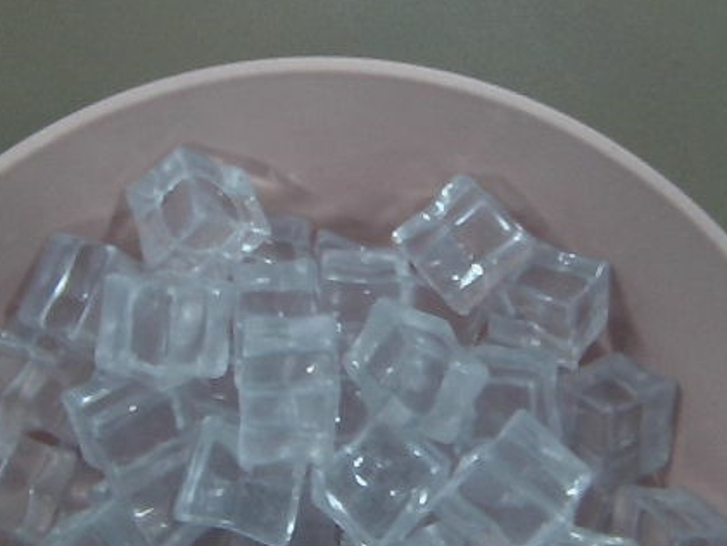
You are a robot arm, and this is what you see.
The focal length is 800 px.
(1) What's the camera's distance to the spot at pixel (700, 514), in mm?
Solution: Close to 191 mm.
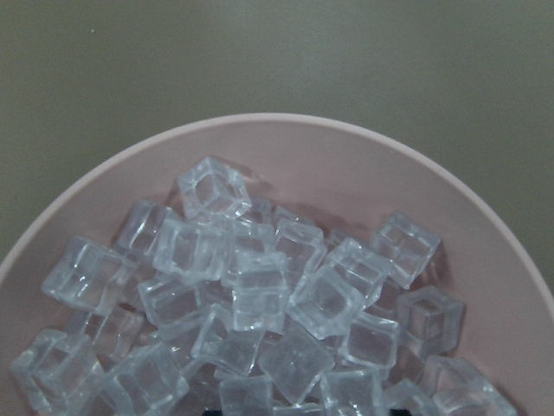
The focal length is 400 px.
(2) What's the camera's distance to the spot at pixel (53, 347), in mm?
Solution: Close to 153 mm.
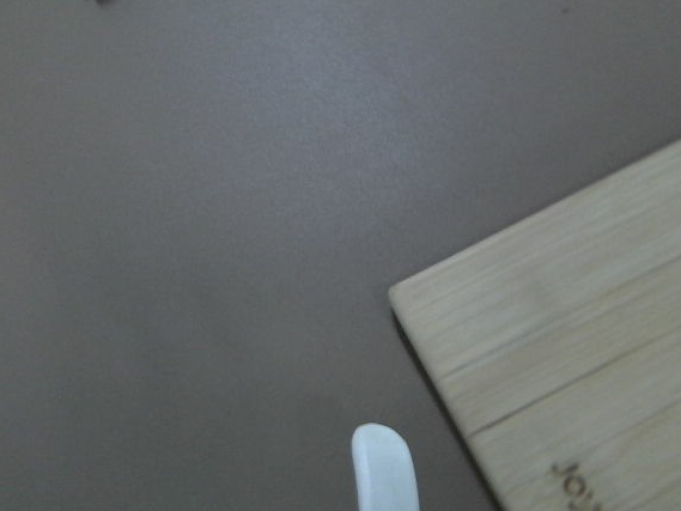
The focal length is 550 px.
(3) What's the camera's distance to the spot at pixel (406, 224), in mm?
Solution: Close to 246 mm.
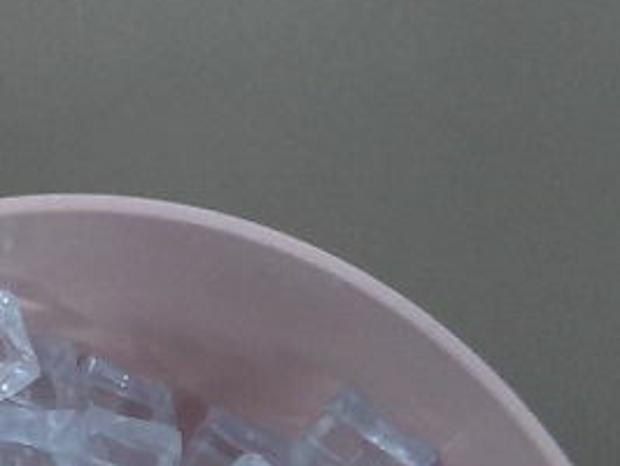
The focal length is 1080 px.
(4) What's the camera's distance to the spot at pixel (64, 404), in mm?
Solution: Close to 211 mm.
